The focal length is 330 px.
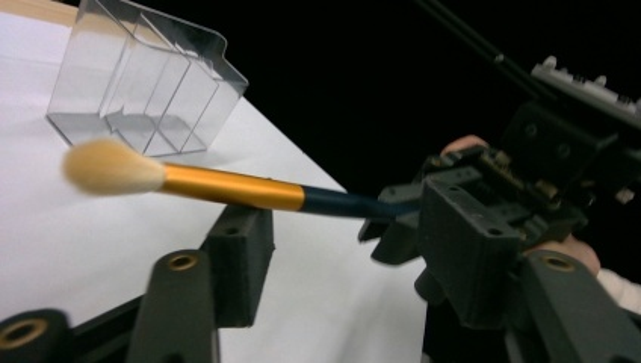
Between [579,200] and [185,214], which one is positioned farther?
[185,214]

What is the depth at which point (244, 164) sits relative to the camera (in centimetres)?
37.2

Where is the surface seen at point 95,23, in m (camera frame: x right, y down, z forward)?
(-0.138, -0.097, 0.201)

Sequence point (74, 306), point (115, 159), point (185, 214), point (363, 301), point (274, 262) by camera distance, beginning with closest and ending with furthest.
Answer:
point (115, 159) → point (74, 306) → point (185, 214) → point (274, 262) → point (363, 301)

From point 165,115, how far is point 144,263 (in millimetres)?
113

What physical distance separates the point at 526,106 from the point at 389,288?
0.858 feet

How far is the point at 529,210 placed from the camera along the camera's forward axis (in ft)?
0.554

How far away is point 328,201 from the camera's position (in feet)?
0.349

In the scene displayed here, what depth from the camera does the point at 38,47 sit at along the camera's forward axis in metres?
0.295

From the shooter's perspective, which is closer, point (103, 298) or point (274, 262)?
point (103, 298)

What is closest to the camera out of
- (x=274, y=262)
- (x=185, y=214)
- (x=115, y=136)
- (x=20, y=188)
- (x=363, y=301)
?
(x=20, y=188)

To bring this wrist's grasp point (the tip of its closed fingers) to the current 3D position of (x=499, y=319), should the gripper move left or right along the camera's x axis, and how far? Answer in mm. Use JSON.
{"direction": "right", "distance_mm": 30}

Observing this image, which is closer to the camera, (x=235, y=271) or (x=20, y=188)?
(x=235, y=271)

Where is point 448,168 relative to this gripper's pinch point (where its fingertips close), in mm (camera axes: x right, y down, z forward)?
(62, -15, 69)

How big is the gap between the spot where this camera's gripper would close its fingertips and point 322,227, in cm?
26.8

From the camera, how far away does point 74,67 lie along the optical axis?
215mm

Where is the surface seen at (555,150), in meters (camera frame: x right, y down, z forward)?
(0.119, -0.016, 0.164)

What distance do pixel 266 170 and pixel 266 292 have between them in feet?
0.569

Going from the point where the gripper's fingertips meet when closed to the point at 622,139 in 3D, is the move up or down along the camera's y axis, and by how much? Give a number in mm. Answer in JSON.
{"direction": "up", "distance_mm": 28}

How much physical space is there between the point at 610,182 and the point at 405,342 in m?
0.228

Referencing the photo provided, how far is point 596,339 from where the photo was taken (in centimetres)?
4.8

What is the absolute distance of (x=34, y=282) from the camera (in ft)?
0.529

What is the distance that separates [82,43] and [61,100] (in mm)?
47

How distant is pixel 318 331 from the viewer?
0.840 ft

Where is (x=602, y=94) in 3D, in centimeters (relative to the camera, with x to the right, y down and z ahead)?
(12.8, -4.0, 14.8)

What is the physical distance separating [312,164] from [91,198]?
1.025 feet

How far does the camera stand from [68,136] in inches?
9.24
